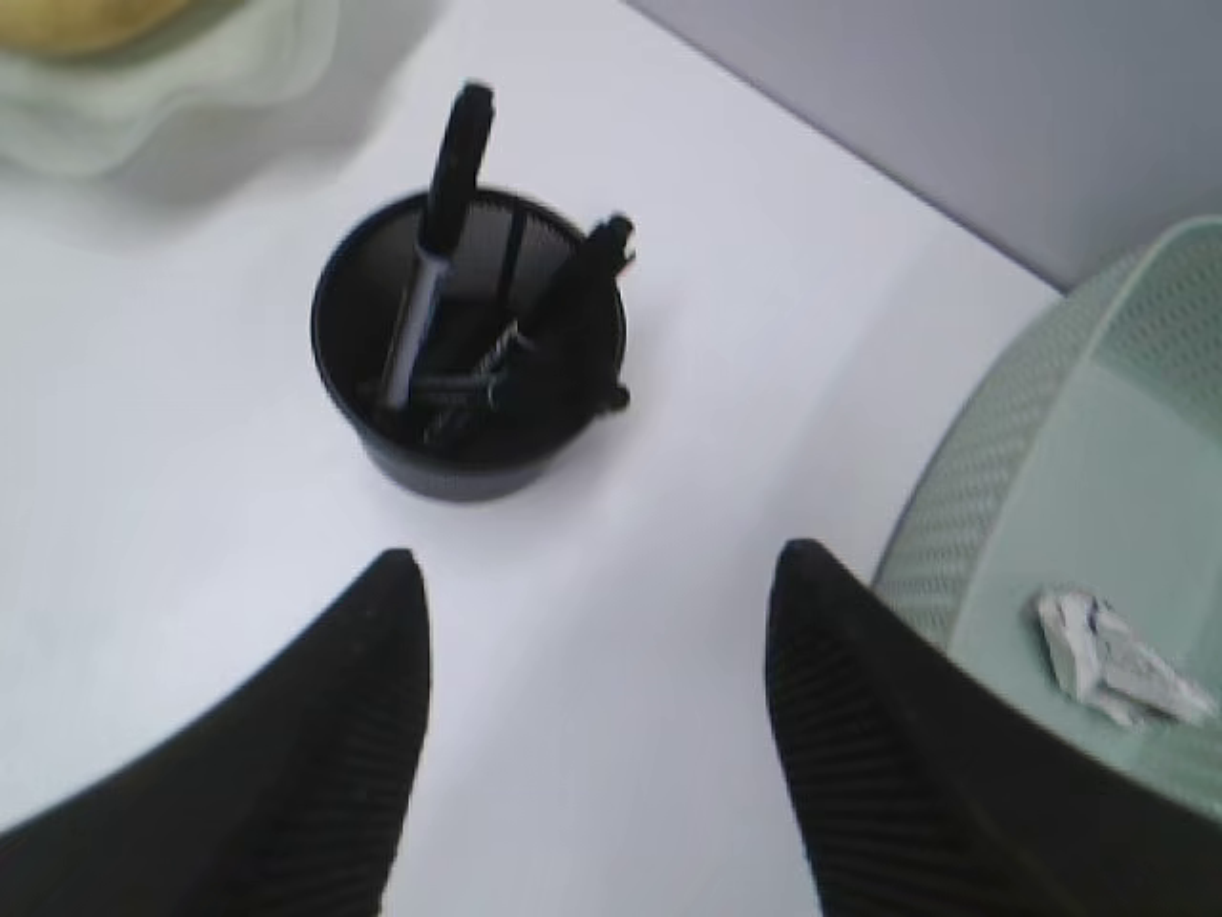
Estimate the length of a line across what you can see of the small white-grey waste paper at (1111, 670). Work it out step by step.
Physical size ≈ 3.3 cm
Endpoints: (1085, 701), (1139, 640)
Size in the image = sqrt((1139 - 1085)^2 + (701 - 640)^2) = 81 px
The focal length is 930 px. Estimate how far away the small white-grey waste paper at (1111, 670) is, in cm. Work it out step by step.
Depth = focal length * physical size / size in the image = 930 * 3.3 / 81 = 37.9 cm
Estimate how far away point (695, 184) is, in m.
0.37
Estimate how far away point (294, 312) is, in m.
0.33
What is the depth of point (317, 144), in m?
0.35
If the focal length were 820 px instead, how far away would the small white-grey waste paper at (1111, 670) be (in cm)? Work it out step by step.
Depth = focal length * physical size / size in the image = 820 * 3.3 / 81 = 33.4 cm
